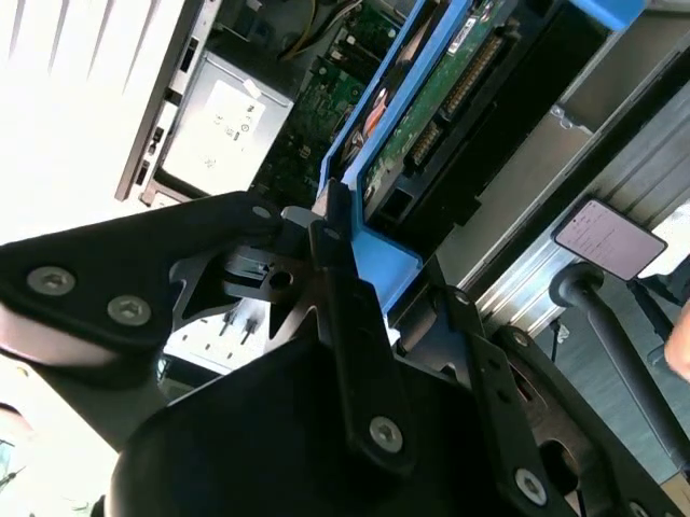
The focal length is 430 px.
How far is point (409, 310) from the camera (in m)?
0.132
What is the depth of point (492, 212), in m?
0.480
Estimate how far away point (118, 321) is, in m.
0.066
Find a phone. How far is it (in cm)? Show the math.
Pixel: (595, 232)
Edges: (594, 264), (624, 217)
Size in pixels = √((624 − 594)² + (264 − 217)²) = 56 px
Real size ≈ 7.7 cm
Depth = focal length × real size / size in pixels = 430 × 7.7 / 56 = 59.1 cm
